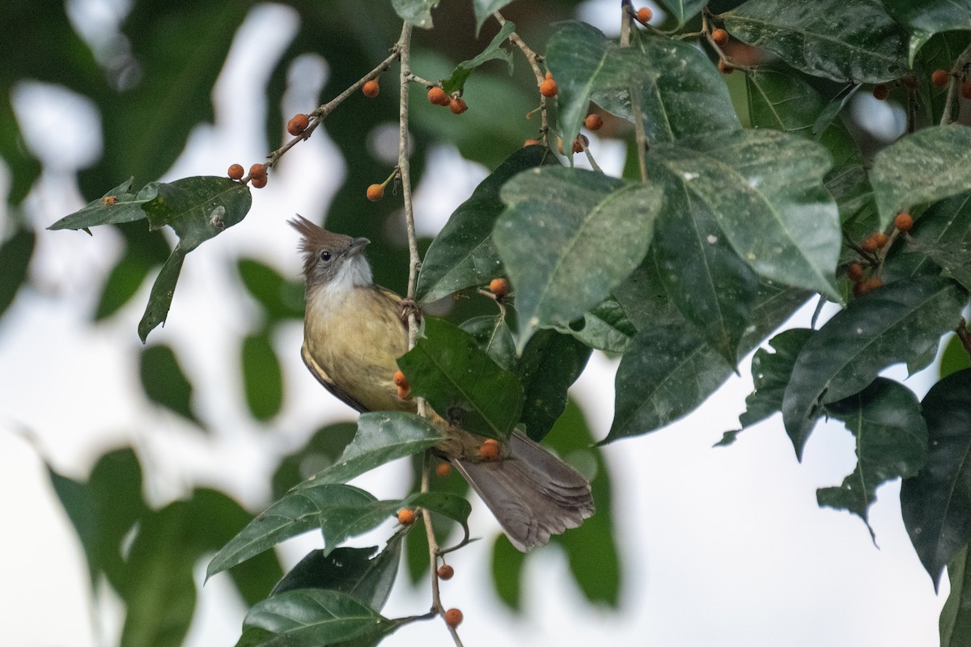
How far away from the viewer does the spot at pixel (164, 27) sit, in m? 0.880 m
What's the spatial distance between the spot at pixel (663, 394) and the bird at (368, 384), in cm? 28.8 cm
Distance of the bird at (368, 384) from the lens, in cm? 80.7 cm
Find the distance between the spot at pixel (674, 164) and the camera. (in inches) 19.1 in
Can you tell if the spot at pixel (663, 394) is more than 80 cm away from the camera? no
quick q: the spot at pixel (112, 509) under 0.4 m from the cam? no
